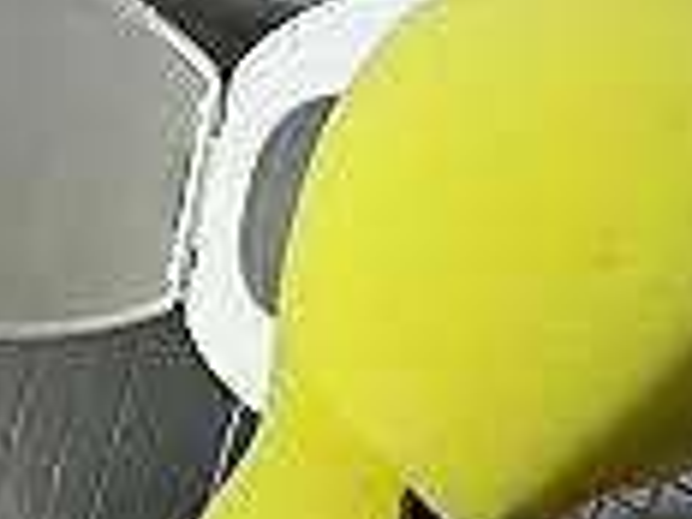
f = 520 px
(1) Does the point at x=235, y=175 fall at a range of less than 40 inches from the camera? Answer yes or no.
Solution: yes
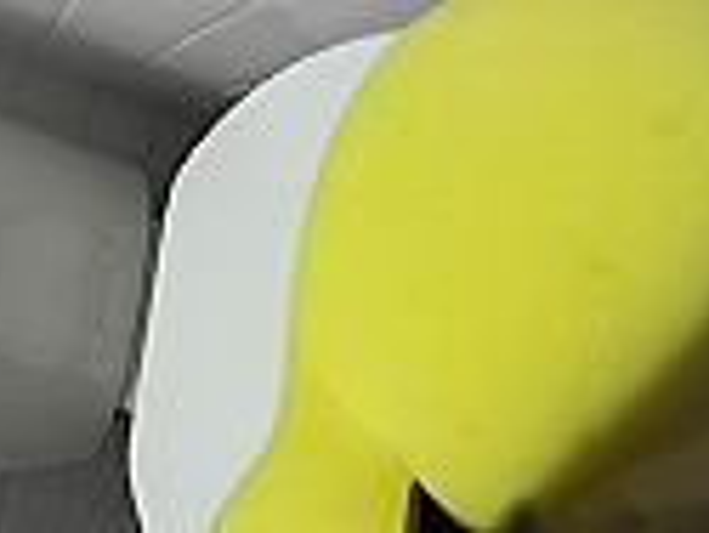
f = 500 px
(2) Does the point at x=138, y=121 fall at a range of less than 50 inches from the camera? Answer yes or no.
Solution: yes
